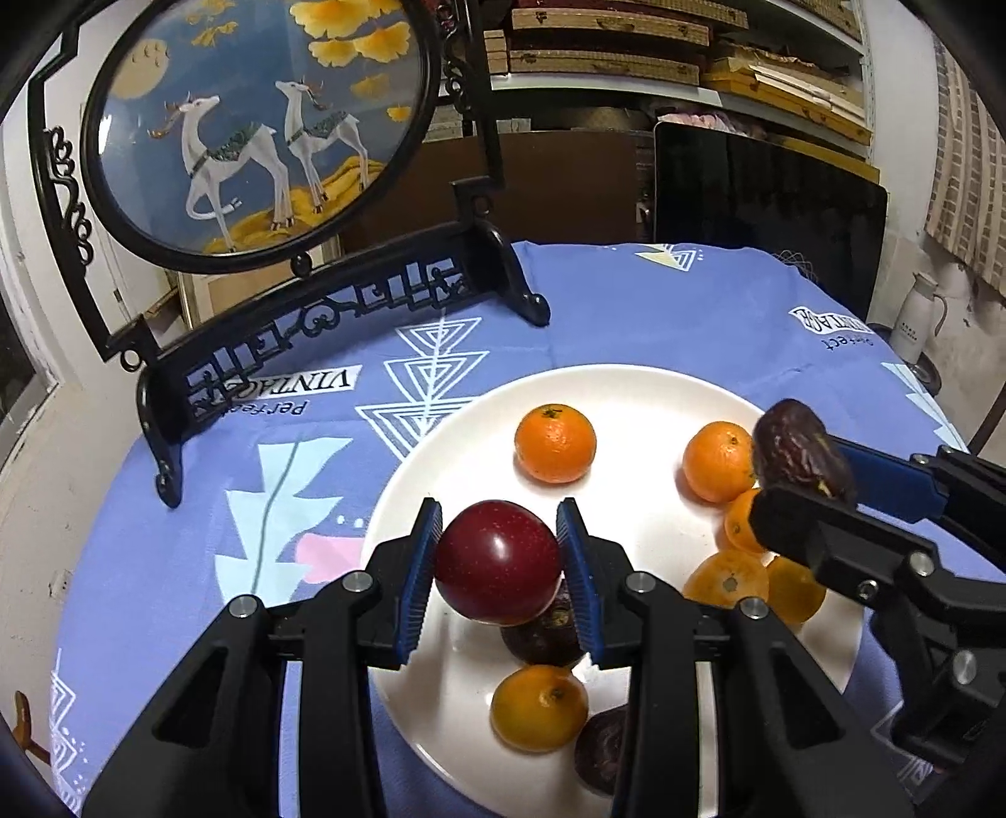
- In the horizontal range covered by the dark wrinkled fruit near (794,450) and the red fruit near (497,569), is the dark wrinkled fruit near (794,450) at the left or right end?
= right
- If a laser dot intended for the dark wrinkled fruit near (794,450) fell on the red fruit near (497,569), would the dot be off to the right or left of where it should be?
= left
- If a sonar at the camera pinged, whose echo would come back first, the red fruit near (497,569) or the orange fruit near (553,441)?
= the red fruit
